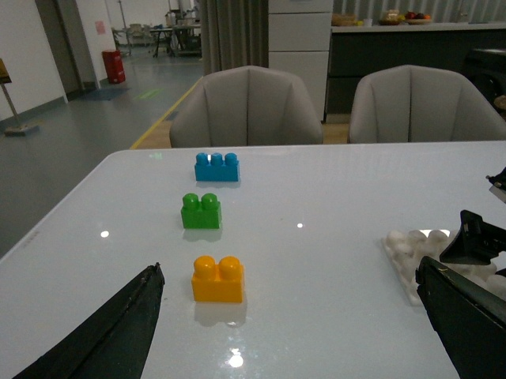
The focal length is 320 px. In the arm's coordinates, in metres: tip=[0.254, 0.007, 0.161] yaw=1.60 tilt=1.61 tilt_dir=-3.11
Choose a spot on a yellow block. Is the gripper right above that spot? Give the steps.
Yellow block: at (217, 279)
Going straight down, the gripper lands: below the image
Error right in the image ≈ -0.047 m
Error up in the image ≈ 0.218 m
Image right, in the arm's axes = (cos(yaw), sin(yaw)) = (cos(1.60), sin(1.60)) = (-0.029, 1.000)
Image up, in the arm's axes = (-sin(yaw), cos(yaw)) = (-1.000, -0.029)
Move = error right · image right + error up · image up = -0.047 · (-0.029, 1.000) + 0.218 · (-1.000, -0.029) = (-0.217, -0.053) m
Goal = tip + move = (0.254, 0.007) + (-0.217, -0.053) = (0.037, -0.046) m
Distance to move = √((-0.217)² + (-0.053)²) = 0.223 m
Lined up (within 0.02 m)? 0.223 ≥ 0.02, so no
